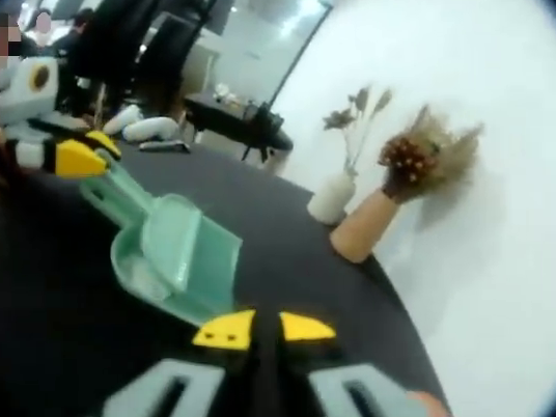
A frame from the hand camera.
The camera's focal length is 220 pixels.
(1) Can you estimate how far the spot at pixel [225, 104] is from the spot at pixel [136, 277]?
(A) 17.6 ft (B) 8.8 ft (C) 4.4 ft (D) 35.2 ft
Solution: C
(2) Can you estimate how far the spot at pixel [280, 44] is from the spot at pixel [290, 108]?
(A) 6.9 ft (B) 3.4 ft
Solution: B
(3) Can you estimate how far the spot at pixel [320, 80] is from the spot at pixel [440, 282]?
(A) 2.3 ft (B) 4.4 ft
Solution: B
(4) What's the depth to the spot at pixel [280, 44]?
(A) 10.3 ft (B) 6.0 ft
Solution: B
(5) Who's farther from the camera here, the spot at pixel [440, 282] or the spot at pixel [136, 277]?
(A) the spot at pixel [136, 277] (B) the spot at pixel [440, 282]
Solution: B
